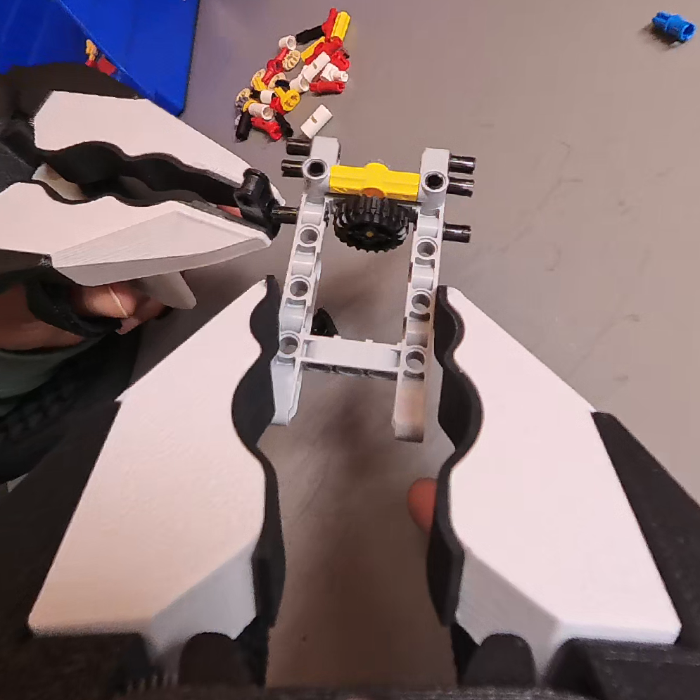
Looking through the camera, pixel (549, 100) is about 203 millimetres away.
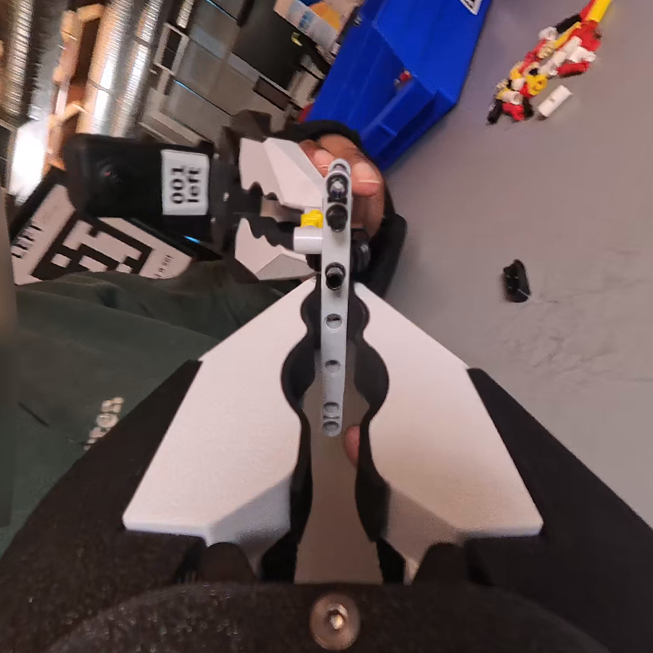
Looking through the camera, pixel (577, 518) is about 64 millimetres away.
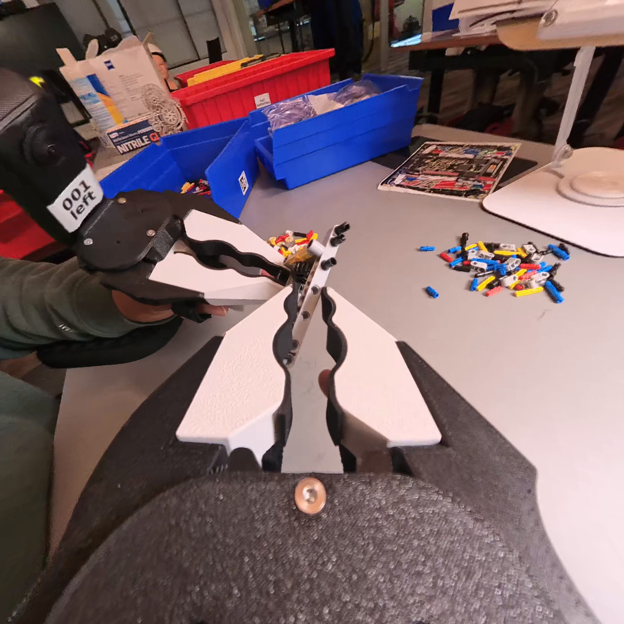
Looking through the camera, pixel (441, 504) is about 48 millimetres away.
